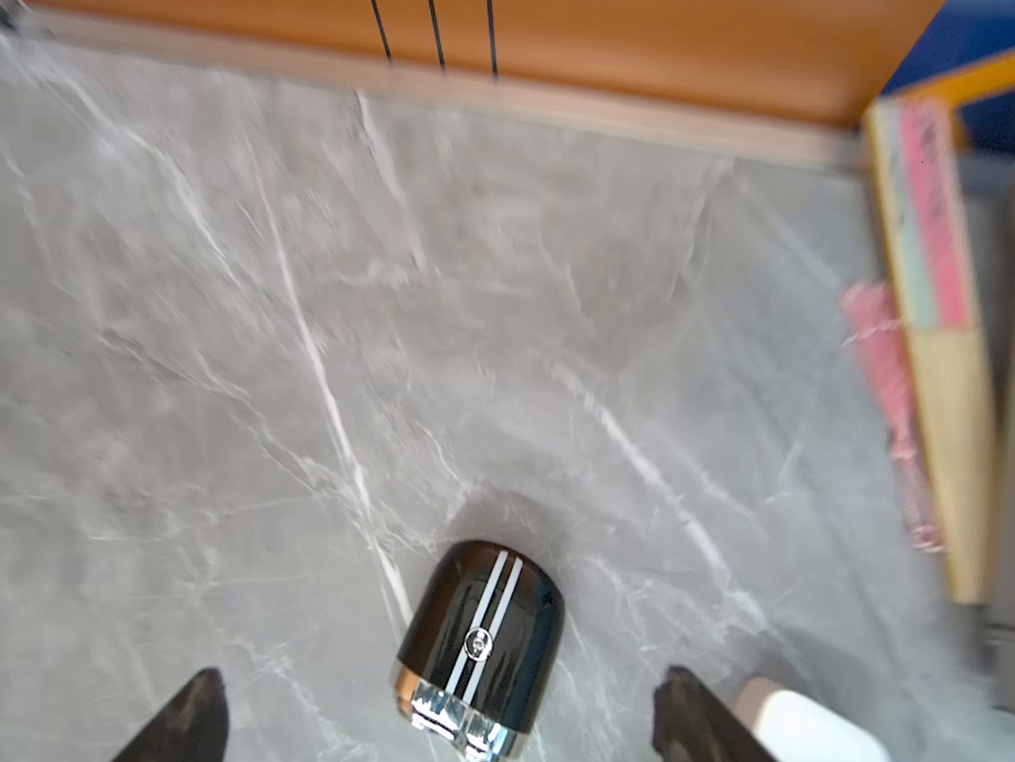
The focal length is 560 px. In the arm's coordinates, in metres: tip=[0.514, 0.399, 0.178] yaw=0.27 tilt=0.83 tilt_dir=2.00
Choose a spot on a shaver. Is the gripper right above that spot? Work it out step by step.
Shaver: pixel (478, 635)
Spot straight below the gripper: (500, 647)
Gap right in the picture ≈ -0.008 m
Gap up in the picture ≈ 0.003 m
Picture right, in the arm's axes = (cos(yaw), sin(yaw)) = (cos(0.27), sin(0.27)) = (0.964, 0.267)
Picture up, in the arm's axes = (-sin(yaw), cos(yaw)) = (-0.267, 0.964)
Move = gap right * picture right + gap up * picture up = -0.008 * (0.964, 0.267) + 0.003 * (-0.267, 0.964) = (-0.009, 0.001) m
Goal = tip + move = (0.514, 0.399) + (-0.009, 0.001) = (0.505, 0.400) m
Length of the move = sqrt((-0.009)^2 + 0.001^2) = 0.009 m
Lined up (within 0.02 m)? 0.009 < 0.02, so yes
